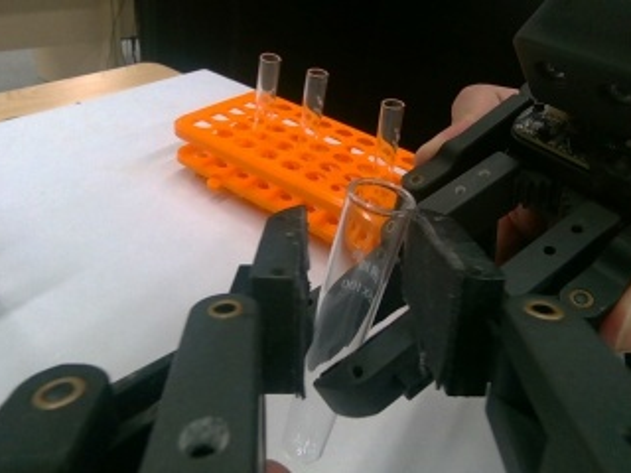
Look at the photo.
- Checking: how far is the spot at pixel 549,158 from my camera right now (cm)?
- That's 13 centimeters.
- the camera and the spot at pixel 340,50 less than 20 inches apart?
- No
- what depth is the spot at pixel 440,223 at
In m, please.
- Depth: 0.09 meters.
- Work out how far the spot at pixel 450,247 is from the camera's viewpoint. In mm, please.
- 82 millimeters from the camera.
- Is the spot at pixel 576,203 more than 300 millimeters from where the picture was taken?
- No
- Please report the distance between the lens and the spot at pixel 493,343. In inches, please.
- Roughly 3 inches.
